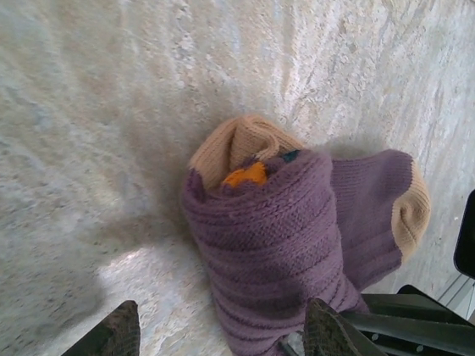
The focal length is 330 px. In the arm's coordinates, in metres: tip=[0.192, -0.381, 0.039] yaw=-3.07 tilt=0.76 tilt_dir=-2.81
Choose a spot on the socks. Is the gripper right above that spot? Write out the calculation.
Socks: pixel (274, 244)
Spot straight below the gripper: (164, 278)
Error right in the picture ≈ 0.013 m
Error up in the picture ≈ 0.021 m
Picture right, in the arm's axes = (cos(yaw), sin(yaw)) = (cos(-3.07), sin(-3.07)) = (-0.997, -0.072)
Picture up, in the arm's axes = (-sin(yaw), cos(yaw)) = (0.072, -0.997)
Move = error right × picture right + error up × picture up = 0.013 × (-0.997, -0.072) + 0.021 × (0.072, -0.997) = (-0.011, -0.022) m
Goal = tip + move = (0.192, -0.381) + (-0.011, -0.022) = (0.181, -0.403) m
Length of the move = √((-0.011)² + (-0.022)²) = 0.025 m
Lined up (within 0.02 m)? 0.025 ≥ 0.02, so no
